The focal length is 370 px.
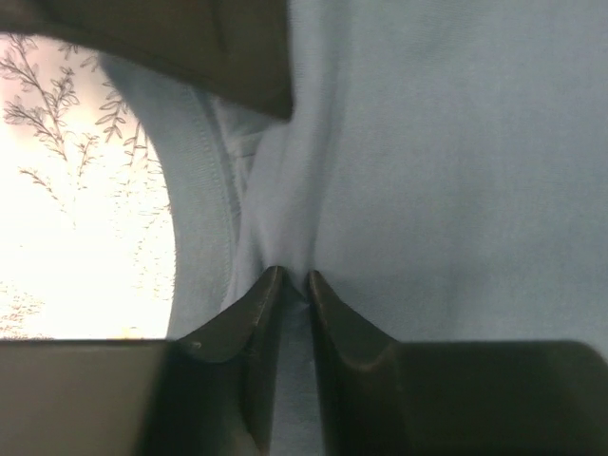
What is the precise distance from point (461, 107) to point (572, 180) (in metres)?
0.052

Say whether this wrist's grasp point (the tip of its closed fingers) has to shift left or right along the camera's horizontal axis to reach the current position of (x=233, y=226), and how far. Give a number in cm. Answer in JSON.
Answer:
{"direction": "left", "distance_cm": 2.5}

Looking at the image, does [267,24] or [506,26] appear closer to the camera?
[267,24]

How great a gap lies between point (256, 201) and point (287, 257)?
0.025 meters

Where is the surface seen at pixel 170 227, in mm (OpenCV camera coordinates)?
(-54, -2, 160)

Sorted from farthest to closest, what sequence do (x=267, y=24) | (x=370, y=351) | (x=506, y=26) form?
(x=506, y=26), (x=267, y=24), (x=370, y=351)

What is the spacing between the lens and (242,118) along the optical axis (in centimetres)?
14.5

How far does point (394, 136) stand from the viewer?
0.463ft

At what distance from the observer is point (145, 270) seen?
16.3cm

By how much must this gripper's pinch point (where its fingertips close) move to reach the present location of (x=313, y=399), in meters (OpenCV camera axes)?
(0.008, 0.054, 0.009)

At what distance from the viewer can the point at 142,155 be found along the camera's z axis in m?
0.155

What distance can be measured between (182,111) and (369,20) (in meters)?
0.079

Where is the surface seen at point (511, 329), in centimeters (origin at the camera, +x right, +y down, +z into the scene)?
(8.7, 3.9, 14.9)

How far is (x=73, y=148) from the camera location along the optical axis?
0.154m

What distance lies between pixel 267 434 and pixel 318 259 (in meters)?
0.064

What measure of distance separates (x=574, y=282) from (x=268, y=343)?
124mm

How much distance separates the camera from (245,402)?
0.066 metres

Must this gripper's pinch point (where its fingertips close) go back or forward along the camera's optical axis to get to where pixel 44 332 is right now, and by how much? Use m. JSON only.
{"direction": "forward", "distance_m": 0.019}

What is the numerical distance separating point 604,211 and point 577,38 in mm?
66

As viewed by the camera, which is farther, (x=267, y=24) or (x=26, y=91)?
(x=26, y=91)

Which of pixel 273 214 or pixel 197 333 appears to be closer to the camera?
pixel 197 333

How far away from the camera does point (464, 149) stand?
142 mm

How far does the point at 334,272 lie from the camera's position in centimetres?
14.7

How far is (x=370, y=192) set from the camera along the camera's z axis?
14.2 centimetres

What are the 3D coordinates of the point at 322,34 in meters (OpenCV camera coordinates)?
(0.009, -0.071, 0.134)

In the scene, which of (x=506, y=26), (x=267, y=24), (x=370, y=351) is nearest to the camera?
(x=370, y=351)

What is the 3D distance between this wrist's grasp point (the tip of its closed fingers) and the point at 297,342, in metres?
0.028
